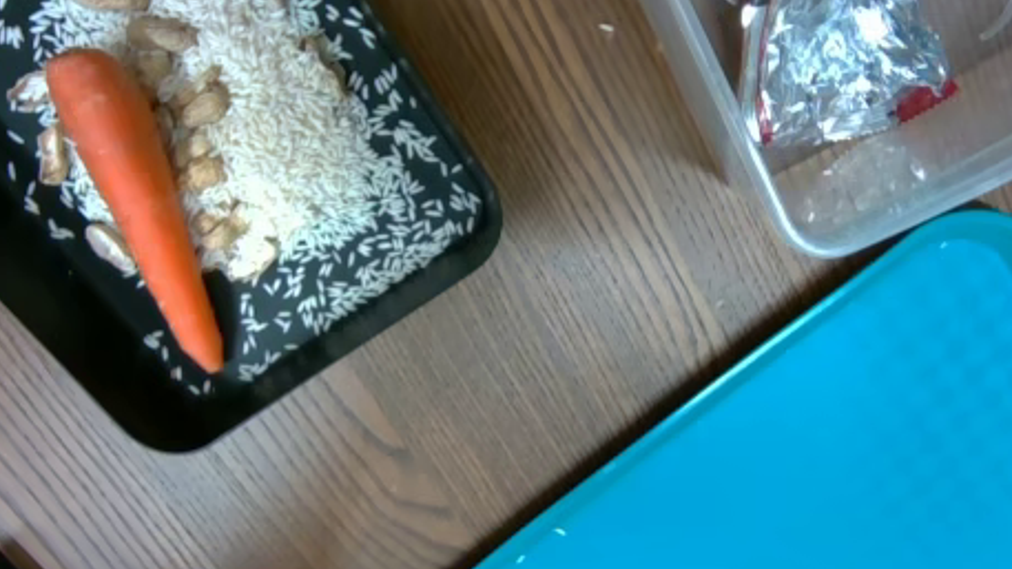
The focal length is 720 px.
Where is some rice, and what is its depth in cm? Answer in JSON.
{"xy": [311, 182], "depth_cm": 30.5}
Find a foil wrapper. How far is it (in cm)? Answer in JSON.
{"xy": [842, 58], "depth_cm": 28.3}
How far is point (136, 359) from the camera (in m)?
0.32
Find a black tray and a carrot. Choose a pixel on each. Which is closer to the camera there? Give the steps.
Black tray: at (94, 317), depth ≈ 31.2 cm
Carrot: at (102, 107), depth ≈ 26.1 cm
Compare the depths: 26.1 < 31.2
Closer: carrot
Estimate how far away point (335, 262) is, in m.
0.32
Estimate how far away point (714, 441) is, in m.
0.36
